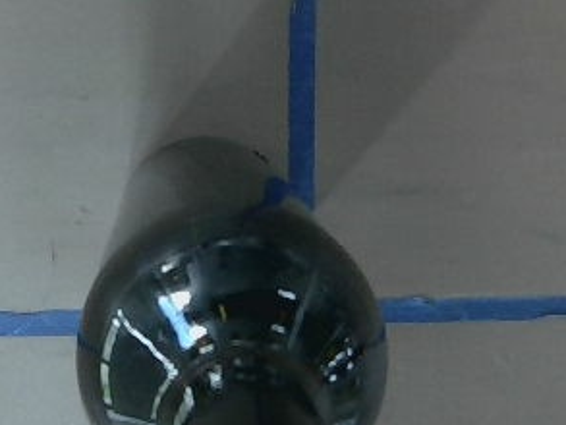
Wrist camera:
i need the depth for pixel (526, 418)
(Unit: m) 0.389 m, roughly.
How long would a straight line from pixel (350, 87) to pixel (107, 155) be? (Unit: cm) About 9.8 cm, straight-line.
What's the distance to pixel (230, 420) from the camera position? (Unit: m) 0.162 m or so.
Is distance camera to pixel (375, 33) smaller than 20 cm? no
